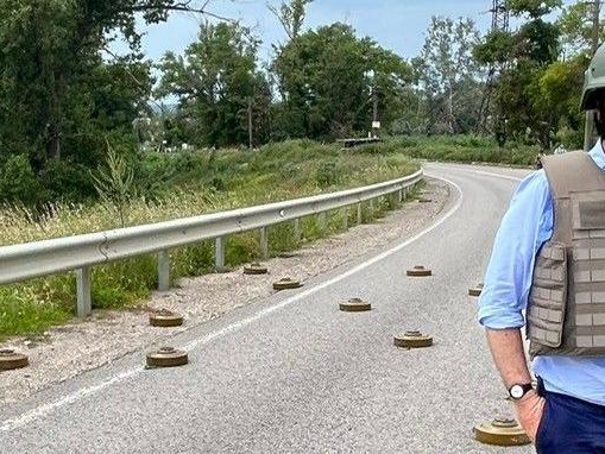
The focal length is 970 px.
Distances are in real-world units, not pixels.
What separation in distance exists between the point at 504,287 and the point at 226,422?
3.56 metres

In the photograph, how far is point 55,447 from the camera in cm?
532

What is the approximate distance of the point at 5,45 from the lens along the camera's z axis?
35.3 meters

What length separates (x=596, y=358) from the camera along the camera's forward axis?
252 centimetres

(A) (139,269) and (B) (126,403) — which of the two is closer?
(B) (126,403)

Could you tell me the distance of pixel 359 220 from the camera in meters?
21.9

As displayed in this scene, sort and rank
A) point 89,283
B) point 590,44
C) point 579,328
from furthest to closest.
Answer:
point 590,44
point 89,283
point 579,328

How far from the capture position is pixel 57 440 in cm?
546

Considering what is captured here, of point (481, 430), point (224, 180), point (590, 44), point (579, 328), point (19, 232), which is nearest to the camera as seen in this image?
point (579, 328)

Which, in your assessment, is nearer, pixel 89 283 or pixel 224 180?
pixel 89 283

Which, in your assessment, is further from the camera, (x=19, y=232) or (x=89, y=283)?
(x=19, y=232)

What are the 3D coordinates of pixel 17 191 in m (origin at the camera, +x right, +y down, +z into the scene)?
(-10.36, -1.27, 35.27)

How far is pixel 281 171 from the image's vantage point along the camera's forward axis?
177ft

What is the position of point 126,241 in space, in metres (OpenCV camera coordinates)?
(-1.85, 0.16, 10.22)

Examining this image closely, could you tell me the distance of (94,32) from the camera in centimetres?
3885

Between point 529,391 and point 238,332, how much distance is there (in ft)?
20.9

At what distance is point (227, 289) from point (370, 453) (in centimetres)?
651

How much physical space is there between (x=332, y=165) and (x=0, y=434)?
38148mm

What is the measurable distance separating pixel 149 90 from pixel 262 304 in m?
33.7

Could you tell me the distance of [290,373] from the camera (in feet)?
23.7

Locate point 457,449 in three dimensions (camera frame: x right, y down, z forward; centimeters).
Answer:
(85, 123, 534)

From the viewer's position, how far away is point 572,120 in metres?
72.3

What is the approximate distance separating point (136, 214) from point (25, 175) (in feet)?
73.5
